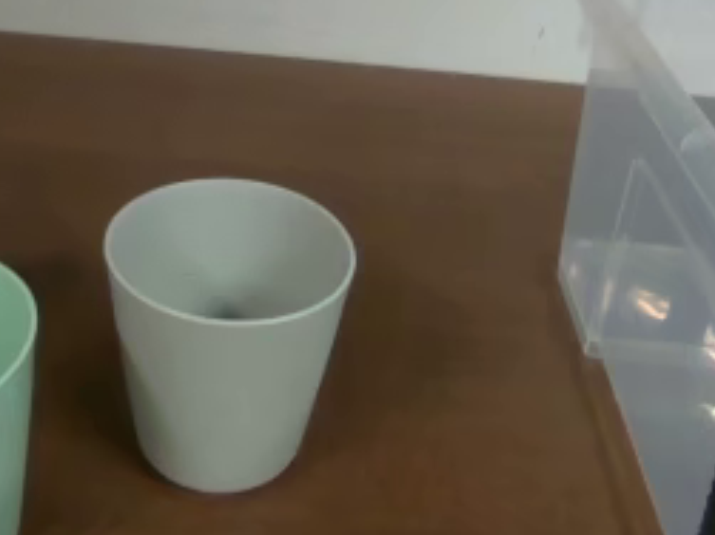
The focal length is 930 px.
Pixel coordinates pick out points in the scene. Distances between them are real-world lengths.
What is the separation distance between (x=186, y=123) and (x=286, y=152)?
0.210 ft

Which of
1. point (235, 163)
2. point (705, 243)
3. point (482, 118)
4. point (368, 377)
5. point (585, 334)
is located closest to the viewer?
point (705, 243)

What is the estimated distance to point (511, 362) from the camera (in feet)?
1.274

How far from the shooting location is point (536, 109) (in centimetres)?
59.1

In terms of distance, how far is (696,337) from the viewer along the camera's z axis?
28.3 centimetres

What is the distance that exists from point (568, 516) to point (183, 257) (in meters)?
0.157

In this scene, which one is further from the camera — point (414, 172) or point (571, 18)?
point (571, 18)

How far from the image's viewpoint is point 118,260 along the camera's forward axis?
11.24 inches

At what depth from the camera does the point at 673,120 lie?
0.283 m

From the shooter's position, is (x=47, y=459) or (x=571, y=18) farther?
(x=571, y=18)

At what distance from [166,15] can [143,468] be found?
373 mm

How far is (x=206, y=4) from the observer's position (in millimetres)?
596

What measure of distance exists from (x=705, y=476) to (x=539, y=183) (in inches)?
9.70

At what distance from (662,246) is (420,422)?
110 millimetres

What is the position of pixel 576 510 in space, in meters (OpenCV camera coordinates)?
(0.073, 0.082, 0.331)

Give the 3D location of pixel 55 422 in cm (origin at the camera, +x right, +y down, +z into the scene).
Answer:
(-10.8, 5.5, 32.9)

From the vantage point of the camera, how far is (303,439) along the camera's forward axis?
1.115 ft

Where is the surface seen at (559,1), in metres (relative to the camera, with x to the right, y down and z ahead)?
(0.131, -0.174, 0.602)

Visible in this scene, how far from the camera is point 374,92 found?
585 millimetres

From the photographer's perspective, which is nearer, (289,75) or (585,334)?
(585,334)

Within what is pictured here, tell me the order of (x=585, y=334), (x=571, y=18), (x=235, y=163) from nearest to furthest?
(x=585, y=334)
(x=235, y=163)
(x=571, y=18)

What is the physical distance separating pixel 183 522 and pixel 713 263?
17.9cm

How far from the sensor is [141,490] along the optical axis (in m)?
0.311
